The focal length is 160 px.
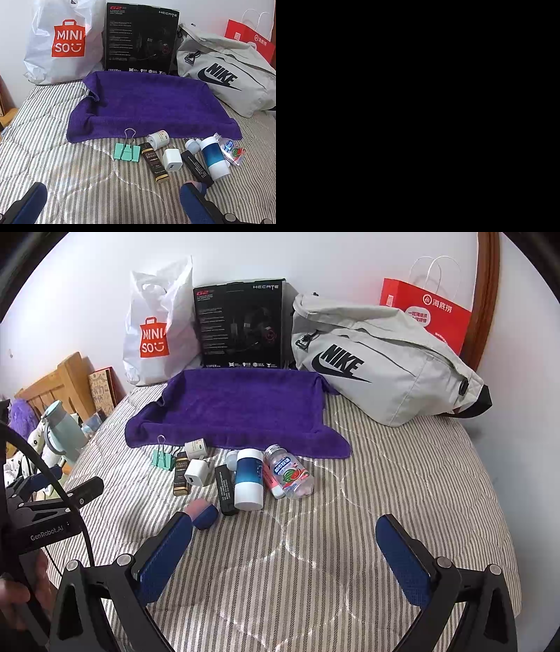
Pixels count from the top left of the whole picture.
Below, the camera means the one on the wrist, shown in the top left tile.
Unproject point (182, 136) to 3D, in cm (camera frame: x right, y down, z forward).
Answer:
(9.2, 4.8, 31.2)

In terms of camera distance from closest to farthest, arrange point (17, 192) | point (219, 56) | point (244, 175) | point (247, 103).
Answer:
point (17, 192)
point (244, 175)
point (247, 103)
point (219, 56)

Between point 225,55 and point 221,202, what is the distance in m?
0.422

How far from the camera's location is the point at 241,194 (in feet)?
0.720

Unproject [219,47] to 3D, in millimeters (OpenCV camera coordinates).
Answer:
(263, -214, 429)

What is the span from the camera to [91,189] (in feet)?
0.673

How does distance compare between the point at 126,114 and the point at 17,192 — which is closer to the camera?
the point at 17,192

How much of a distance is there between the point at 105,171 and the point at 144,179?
0.211 feet

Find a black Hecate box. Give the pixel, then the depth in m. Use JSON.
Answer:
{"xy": [140, 38], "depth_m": 0.442}

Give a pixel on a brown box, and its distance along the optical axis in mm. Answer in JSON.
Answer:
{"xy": [155, 162], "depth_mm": 247}

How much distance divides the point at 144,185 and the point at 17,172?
8.59 inches

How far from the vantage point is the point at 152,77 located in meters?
0.450

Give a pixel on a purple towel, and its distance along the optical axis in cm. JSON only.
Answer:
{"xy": [150, 104], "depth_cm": 38.5}

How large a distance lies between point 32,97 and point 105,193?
0.345 m

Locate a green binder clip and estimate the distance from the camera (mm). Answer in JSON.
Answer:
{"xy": [126, 152], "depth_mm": 255}

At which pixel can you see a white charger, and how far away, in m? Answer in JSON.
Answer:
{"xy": [172, 160], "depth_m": 0.237}

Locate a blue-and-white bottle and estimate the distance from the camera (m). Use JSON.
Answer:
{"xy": [215, 157], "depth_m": 0.239}

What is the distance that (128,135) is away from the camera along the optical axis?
11.41 inches

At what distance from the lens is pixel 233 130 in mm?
317

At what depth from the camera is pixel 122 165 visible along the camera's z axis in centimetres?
24.6

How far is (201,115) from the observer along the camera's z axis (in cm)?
38.1

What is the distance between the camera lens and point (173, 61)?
538mm
